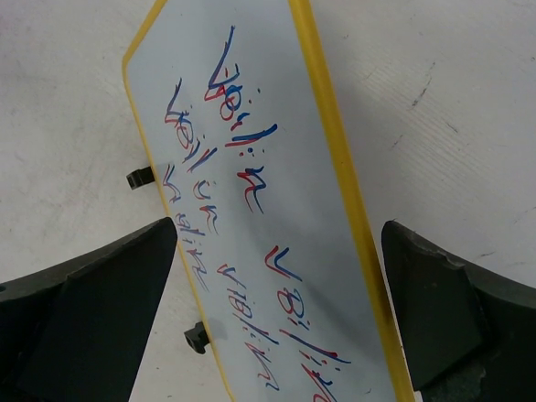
Prompt: Left or right: where is the board at 226,77 relative to the jaws?
Response: left

Prompt: Report the distance the board at 226,77 lies ahead of the fingertips along the gripper's heading.
Response: 0.062 meters

